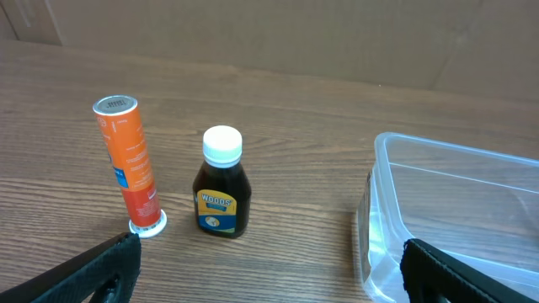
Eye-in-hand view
[request] How far the fingers are from the white cap at column 221, row 135? (in centimeters)
[reply] The gap from the gripper tips to the white cap at column 221, row 135 is around 12.7 cm.
